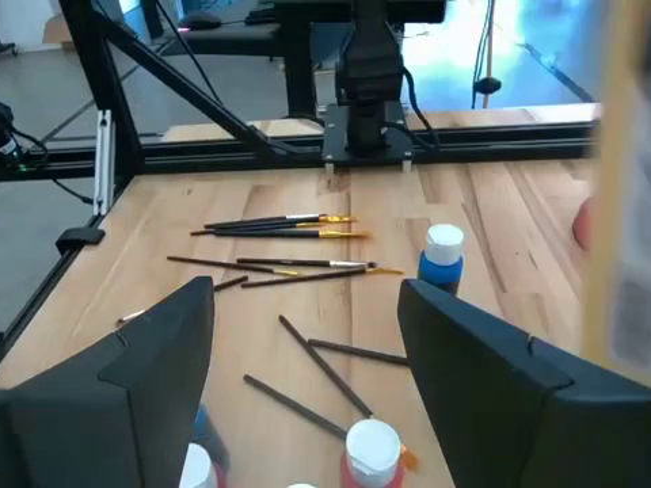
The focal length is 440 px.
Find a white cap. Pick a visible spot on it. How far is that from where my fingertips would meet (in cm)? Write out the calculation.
Where the fingertips would meet: pixel (315, 320), depth ≈ 10.9 cm
White cap: pixel (373, 445), depth ≈ 21.8 cm
Forward = object depth − fingertip depth = 21.8 − 10.9 = 10.9 cm
Right of the fingertips ≈ 4.0 cm
Down from the fingertips ≈ 8.1 cm
Distance = √(forward² + right² + down²) = √(10.9² + 4.0² + 8.1²) = 14.2 cm
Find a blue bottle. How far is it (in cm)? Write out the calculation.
Position in the image: (442, 262)
Opposite edges: (421, 253), (463, 262)
Span in the image = √((463 − 421)² + (262 − 253)²) = 43 px
Physical span ≈ 3.3 cm
Depth = focal length × physical span / span in the image = 440 × 3.3 / 43 = 33.8 cm
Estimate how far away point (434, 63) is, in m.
3.38
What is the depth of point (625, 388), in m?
0.06
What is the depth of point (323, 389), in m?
0.36
